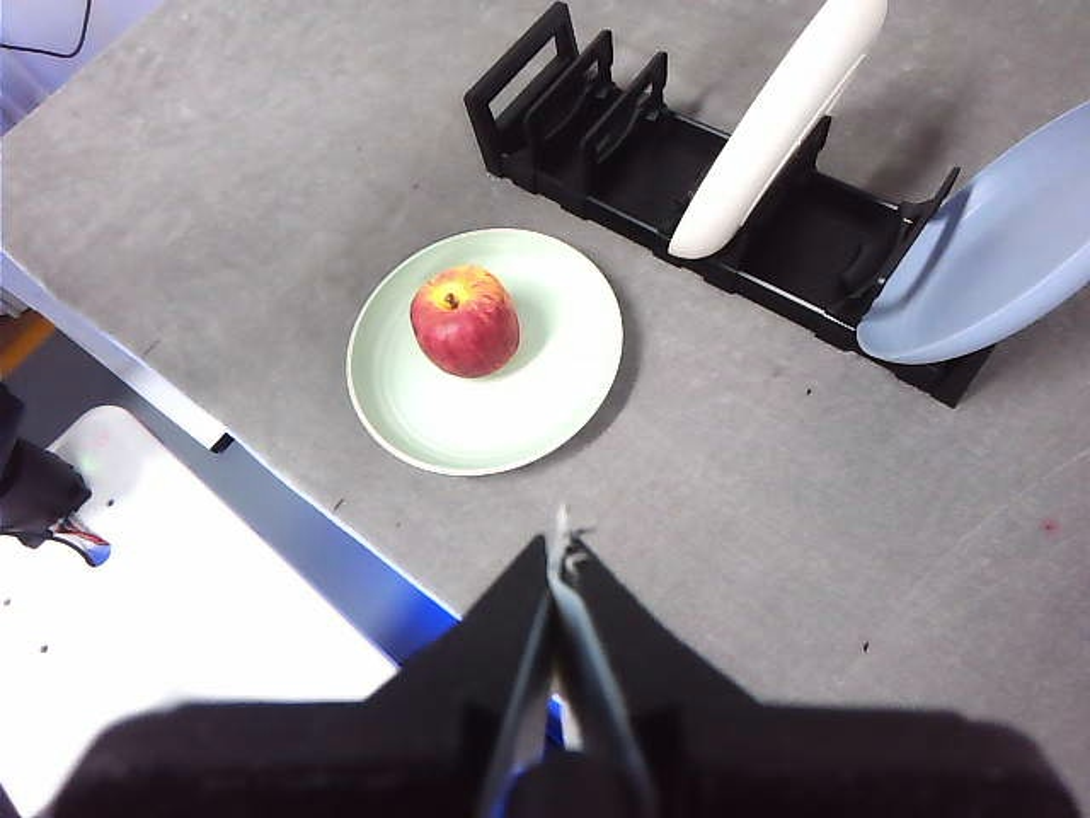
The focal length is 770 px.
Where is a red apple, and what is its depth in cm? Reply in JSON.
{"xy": [464, 317], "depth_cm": 49.8}
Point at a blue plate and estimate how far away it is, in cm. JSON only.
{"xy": [995, 258], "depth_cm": 47.3}
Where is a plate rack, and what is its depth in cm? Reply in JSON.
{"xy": [683, 172], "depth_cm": 60.5}
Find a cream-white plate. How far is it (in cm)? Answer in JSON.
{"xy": [782, 111], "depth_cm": 39.4}
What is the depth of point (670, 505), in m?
0.500
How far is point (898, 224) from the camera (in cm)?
54.1
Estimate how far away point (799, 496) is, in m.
0.489
